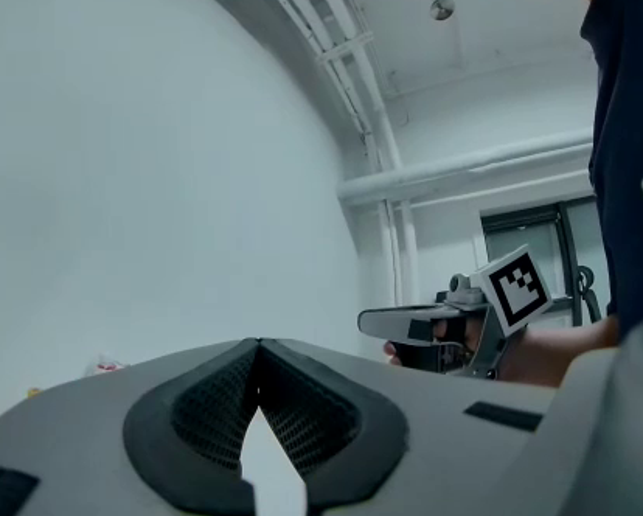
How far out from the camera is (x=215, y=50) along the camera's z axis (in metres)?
0.733

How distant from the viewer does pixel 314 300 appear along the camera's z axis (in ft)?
4.632

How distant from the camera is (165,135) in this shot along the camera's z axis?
0.531 m

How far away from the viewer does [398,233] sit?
2.208 m

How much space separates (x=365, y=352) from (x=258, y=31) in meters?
2.790

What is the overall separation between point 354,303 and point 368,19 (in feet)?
8.499

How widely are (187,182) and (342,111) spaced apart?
2435 millimetres

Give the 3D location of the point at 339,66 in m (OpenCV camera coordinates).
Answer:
(0.215, -1.417, 1.458)

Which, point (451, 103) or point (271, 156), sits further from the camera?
point (451, 103)

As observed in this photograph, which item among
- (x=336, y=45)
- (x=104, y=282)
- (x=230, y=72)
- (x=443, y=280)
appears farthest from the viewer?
(x=443, y=280)

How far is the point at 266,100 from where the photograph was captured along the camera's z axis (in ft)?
3.606

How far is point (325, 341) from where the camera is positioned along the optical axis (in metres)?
1.520

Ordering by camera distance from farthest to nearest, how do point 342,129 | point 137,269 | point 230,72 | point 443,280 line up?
point 342,129
point 443,280
point 230,72
point 137,269

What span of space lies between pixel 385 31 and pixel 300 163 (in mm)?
1741

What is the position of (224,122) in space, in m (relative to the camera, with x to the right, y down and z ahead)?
(-0.368, -0.547, 0.781)

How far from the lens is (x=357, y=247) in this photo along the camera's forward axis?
2436mm

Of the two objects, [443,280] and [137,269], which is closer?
[137,269]

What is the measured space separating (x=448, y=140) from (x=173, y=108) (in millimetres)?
2351

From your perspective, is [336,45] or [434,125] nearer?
[336,45]

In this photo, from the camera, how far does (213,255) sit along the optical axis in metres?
0.708

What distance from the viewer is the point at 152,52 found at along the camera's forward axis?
0.454 m

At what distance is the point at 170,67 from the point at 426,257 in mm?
2307

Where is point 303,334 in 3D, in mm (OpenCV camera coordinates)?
(-85, 414, 1258)
